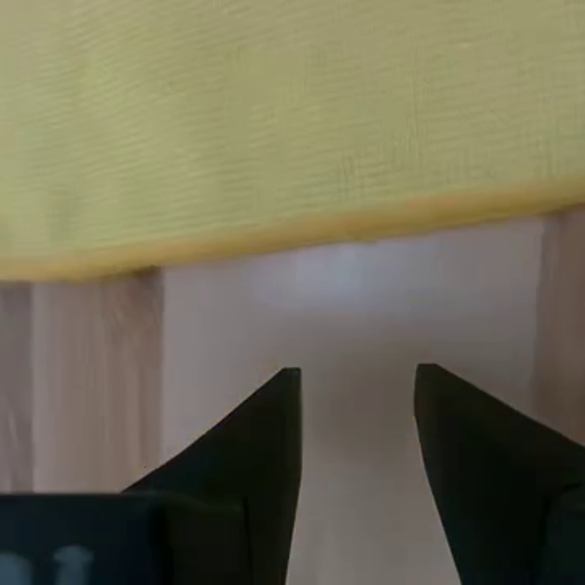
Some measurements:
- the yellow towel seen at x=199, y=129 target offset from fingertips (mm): 36 to the left, 50 up and 33 forward
